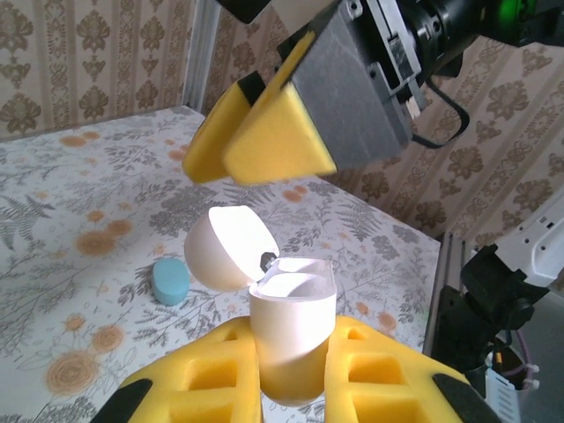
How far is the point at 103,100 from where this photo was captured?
71.3 centimetres

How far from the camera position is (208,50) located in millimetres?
864

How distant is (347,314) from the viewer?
480 millimetres

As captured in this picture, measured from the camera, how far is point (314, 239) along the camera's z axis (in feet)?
1.958

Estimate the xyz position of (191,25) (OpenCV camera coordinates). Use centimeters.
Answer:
(-22.6, -45.0, 82.3)

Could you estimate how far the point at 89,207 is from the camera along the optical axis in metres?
0.488

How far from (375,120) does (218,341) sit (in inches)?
3.83

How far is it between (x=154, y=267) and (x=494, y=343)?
19.90 inches

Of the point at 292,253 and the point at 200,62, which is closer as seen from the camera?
the point at 292,253

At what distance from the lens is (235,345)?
0.241ft

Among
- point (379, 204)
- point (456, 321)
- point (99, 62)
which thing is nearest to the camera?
point (456, 321)

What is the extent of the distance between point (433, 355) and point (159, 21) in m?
0.817

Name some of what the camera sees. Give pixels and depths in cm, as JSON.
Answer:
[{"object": "white charging case", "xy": [291, 330], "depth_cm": 7.4}, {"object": "lid", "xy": [230, 248], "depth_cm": 7.9}]

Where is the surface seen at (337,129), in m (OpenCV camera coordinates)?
(0.019, -0.030, 0.123)

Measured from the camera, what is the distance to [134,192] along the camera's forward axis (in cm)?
54.7

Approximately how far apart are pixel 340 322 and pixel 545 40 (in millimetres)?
229

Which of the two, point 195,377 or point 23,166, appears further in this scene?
point 23,166

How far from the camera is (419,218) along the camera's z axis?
0.792 m
